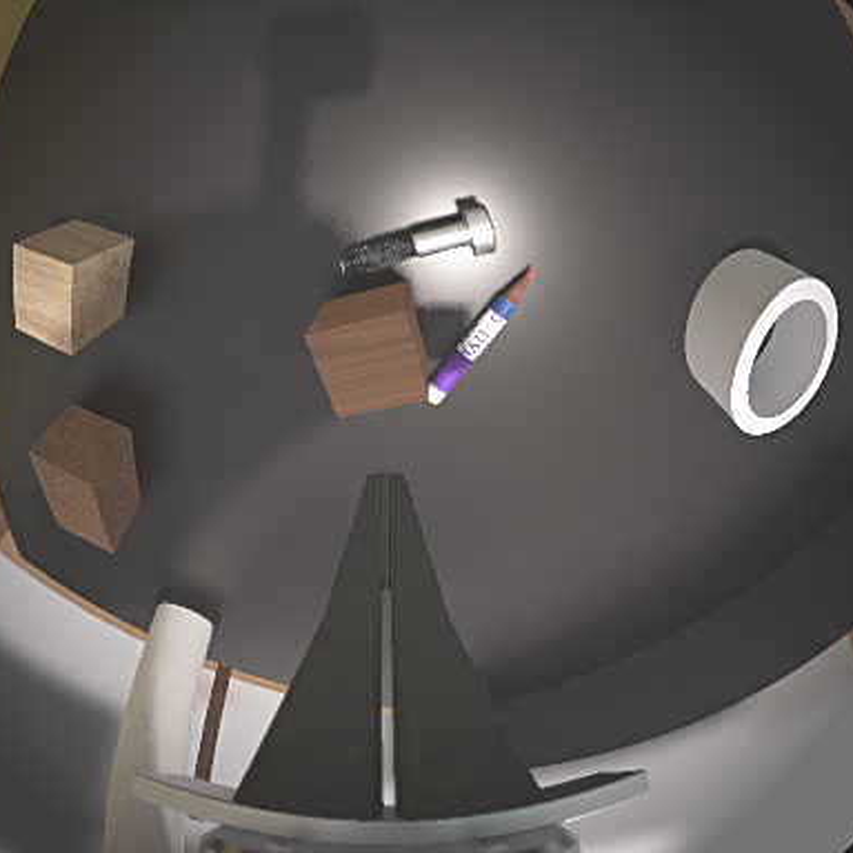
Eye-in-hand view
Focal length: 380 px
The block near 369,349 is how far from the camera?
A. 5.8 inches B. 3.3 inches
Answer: A.
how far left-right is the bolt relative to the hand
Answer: 0.7 inches to the right.
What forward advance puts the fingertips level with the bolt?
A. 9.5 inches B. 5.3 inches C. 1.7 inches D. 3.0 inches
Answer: D.
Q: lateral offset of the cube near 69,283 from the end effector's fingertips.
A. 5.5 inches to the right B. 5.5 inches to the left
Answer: B.
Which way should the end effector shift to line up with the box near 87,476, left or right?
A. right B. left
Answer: B.
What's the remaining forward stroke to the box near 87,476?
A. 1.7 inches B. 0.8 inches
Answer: A.
